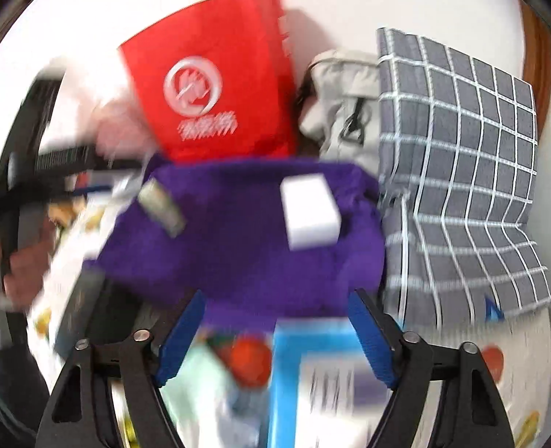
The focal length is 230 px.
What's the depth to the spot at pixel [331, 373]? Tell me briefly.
From the lens, the spot at pixel [331, 373] is about 11.2 cm away.
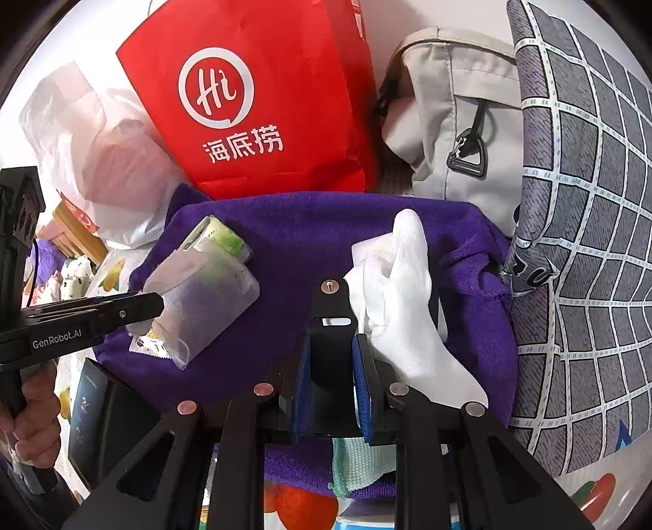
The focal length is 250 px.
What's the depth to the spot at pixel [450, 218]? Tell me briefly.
From the lens, the spot at pixel [450, 218] is about 17.8 cm away.
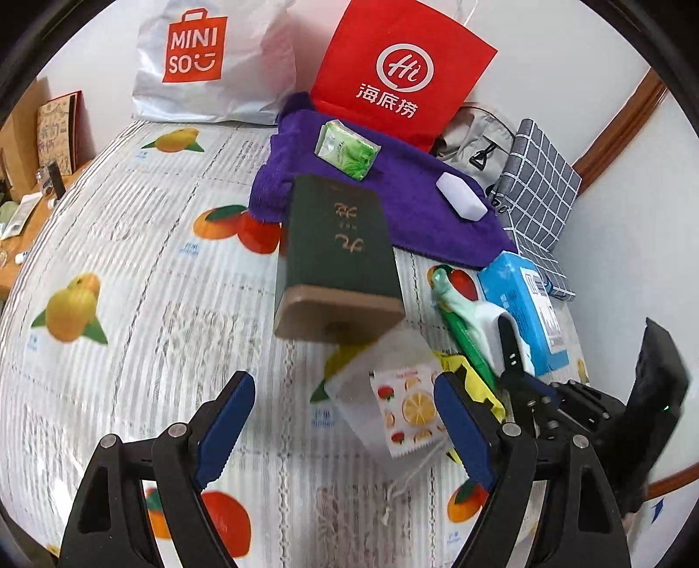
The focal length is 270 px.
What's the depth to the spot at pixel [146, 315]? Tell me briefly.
From the lens, the spot at pixel [146, 315] is about 15.9 cm away.
